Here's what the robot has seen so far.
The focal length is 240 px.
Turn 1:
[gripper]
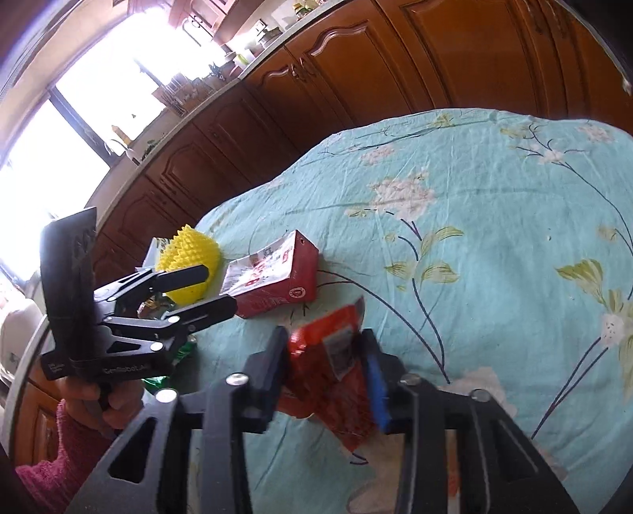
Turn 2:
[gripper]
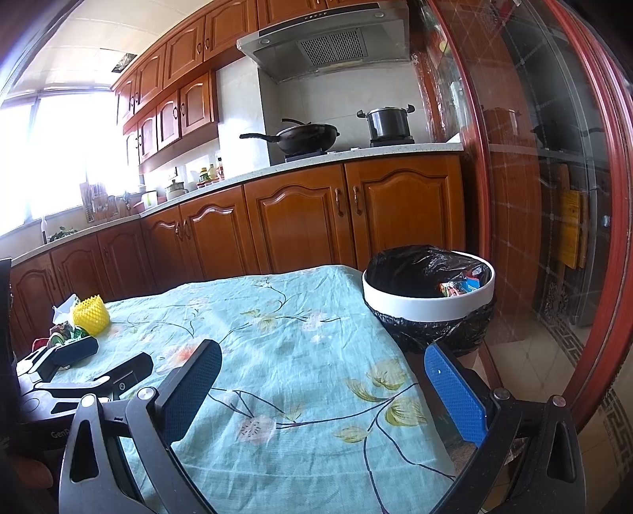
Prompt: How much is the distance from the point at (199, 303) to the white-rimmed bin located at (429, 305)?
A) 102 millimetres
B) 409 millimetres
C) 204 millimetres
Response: B

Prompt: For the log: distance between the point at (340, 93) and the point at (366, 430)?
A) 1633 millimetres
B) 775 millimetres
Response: A

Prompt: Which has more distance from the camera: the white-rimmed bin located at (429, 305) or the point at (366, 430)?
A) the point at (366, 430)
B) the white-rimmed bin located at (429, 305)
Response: B

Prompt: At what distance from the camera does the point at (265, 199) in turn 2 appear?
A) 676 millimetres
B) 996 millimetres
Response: B

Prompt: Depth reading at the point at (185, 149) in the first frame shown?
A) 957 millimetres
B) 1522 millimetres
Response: A

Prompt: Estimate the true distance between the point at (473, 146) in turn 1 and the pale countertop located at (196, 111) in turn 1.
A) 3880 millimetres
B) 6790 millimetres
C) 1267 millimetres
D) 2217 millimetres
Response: C

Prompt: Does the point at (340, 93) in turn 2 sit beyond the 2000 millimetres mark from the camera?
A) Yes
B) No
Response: B

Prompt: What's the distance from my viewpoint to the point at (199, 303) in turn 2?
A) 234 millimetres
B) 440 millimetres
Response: B

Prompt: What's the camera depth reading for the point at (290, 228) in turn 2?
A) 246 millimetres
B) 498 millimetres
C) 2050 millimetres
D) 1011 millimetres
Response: D

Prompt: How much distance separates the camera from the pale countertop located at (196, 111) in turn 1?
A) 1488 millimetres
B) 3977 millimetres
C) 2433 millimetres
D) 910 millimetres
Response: D

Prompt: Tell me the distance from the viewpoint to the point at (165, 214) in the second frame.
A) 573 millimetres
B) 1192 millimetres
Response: B

